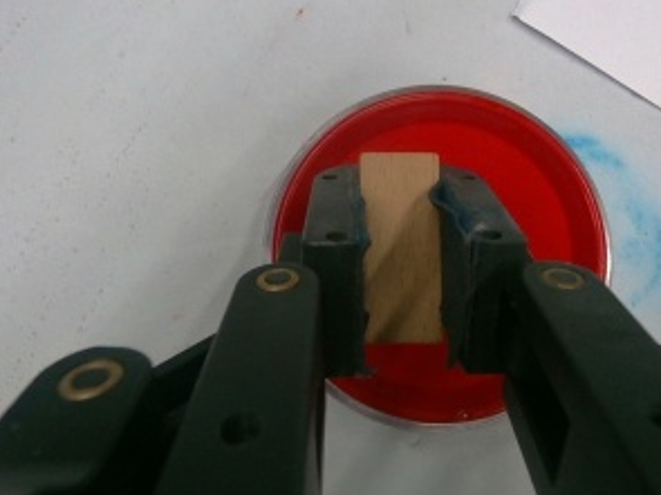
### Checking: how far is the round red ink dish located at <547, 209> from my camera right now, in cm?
10.8 cm.

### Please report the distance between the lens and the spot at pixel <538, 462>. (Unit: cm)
7.0 cm.

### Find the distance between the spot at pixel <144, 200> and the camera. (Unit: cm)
13.0 cm.

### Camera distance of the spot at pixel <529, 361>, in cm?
7.6 cm.

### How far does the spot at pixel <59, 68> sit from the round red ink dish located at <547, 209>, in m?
0.132 m.

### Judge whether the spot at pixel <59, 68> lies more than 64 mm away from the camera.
Yes.

